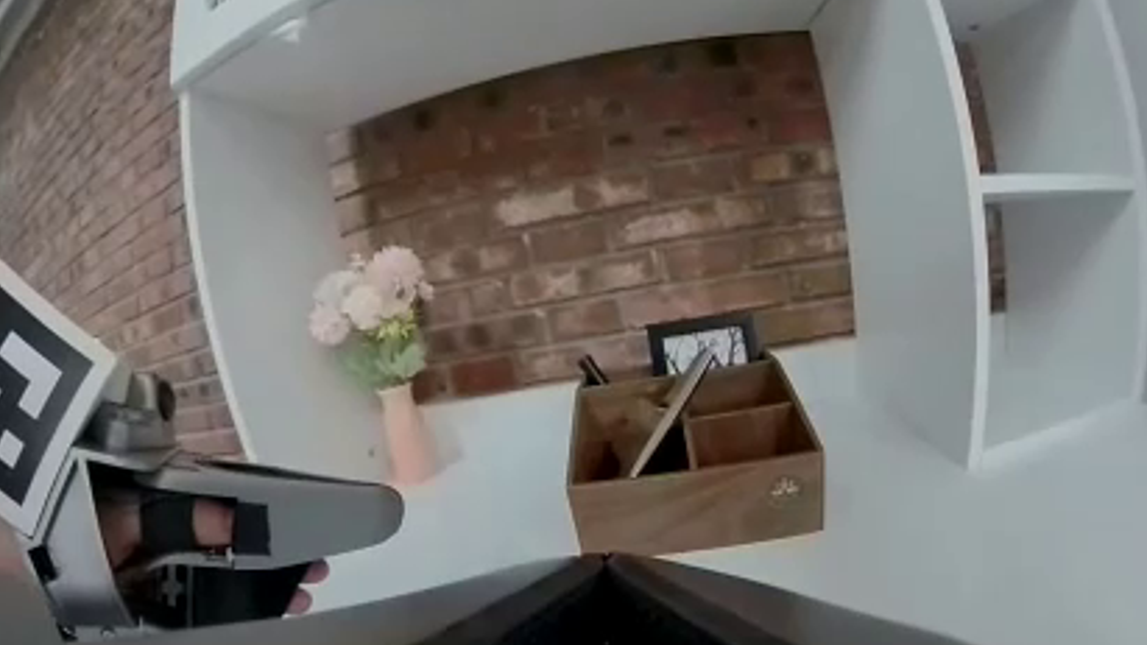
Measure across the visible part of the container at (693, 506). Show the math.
Physical size ≈ 14.0 cm
Opposite edges: (681, 375), (706, 549)
Size in pixels = √((706 - 681)² + (549 - 375)²) = 176 px
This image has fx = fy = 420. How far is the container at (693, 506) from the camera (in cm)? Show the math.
Distance from the camera = focal length × physical size / size in pixels = 420 × 14.0 / 176 = 33.4 cm
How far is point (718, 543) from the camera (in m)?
0.310
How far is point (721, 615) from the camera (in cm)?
7.2
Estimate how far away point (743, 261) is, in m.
0.596
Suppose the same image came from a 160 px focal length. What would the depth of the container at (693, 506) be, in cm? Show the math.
Distance from the camera = focal length × physical size / size in pixels = 160 × 14.0 / 176 = 12.7 cm
